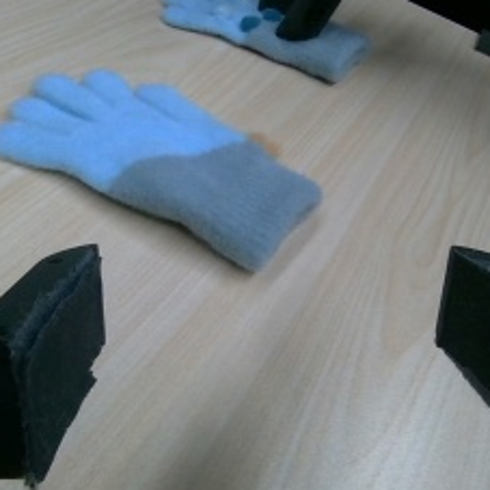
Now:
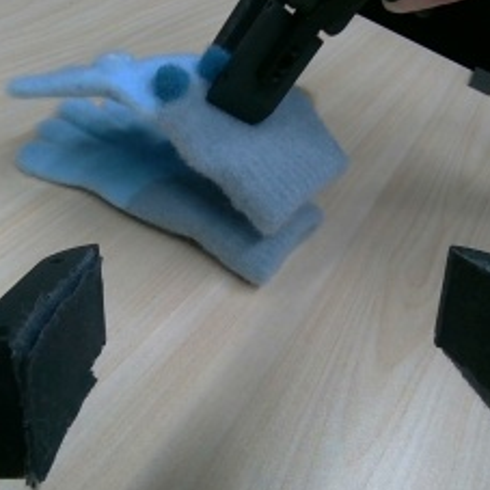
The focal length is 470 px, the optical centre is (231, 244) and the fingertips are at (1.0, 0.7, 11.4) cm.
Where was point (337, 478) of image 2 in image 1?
[342, 478]
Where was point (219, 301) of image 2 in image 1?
[211, 289]
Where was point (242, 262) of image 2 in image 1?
[235, 247]
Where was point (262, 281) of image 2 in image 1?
[257, 267]
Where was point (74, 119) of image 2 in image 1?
[51, 98]
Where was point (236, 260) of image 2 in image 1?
[228, 244]
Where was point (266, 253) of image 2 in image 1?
[260, 237]
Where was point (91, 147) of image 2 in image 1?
[70, 127]
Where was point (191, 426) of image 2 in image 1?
[182, 427]
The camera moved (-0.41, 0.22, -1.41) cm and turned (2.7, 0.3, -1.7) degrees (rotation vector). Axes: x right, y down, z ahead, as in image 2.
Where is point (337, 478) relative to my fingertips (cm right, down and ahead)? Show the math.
Same point in image 1: (342, 478)
Lens distortion: small
Corrected for the turn = (342, 478) rotated by (-2.7, -0.3, 1.7) degrees = (335, 509)
Disparity in y = 509 − 478 = 31 px
Pixels from centre = 509 − 244 = 265 px
Depth = (focal length × move down − pixels from centre × move ahead) ÷ disparity = (470 × 0.22 − 265 × (-1.41)) ÷ 31 = (103.4 − (-373.65)) ÷ 31 = 477.05 ÷ 31 = 15.4 cm
Right of the camera = (x − centre x) × depth ÷ focal length = (337 − 231) × 15.4 ÷ 470 = 3.5 cm
Down from the camera = (y − centre y) × depth ÷ focal length = (478 − 244) × 15.4 ÷ 470 = 7.7 cm
Offset = (right, down, depth) − fingertips = (3.5, 7.7, 15.4) − (1.0, 0.7, 11.4) = (2.5, 7.0, 4.0) cm
Between the fingers? no
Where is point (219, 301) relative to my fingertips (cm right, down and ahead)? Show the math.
Same point in image 1: (211, 289)
Lens distortion: small
Corrected for the turn = (211, 289) rotated by (-2.7, -0.3, 1.7) degrees = (207, 311)
Disparity in x = 207 − 219 = -12 px
Pixels from centre = 207 − 231 = -24 px
Depth = (focal length × move right − pixels from centre × move ahead) ÷ disparity = (470 × (-0.41) − (-24) × (-1.41)) ÷ (-12) = (-192.7 − 33.84) ÷ (-12) = -226.54 ÷ (-12) = 18.9 cm
Right of the camera = (x − centre x) × depth ÷ focal length = (219 − 231) × 18.9 ÷ 470 = -0.5 cm
Down from the camera = (y − centre y) × depth ÷ focal length = (301 − 244) × 18.9 ÷ 470 = 2.3 cm
Offset = (right, down, depth) − fingertips = (-0.5, 2.3, 18.9) − (1.0, 0.7, 11.4) = (-1.5, 1.6, 7.5) cm
Between the fingers? no
